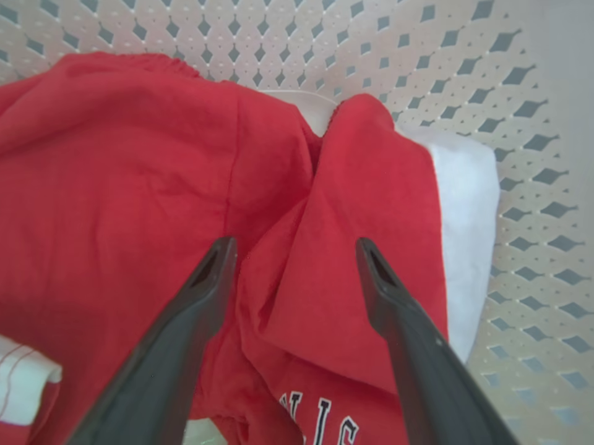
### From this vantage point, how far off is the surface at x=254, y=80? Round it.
17 centimetres

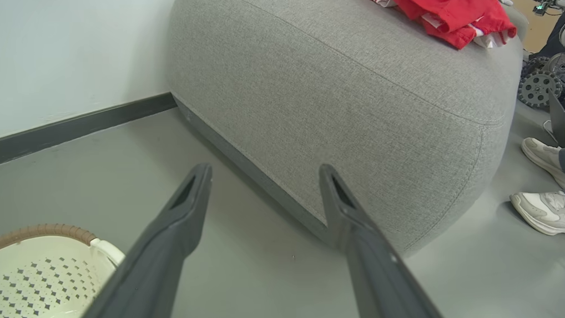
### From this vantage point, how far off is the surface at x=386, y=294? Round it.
7 centimetres

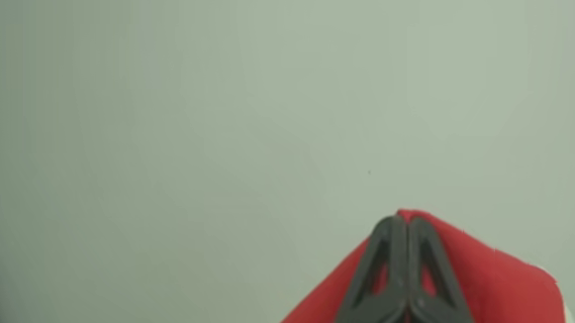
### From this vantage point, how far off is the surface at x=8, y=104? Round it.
68 centimetres

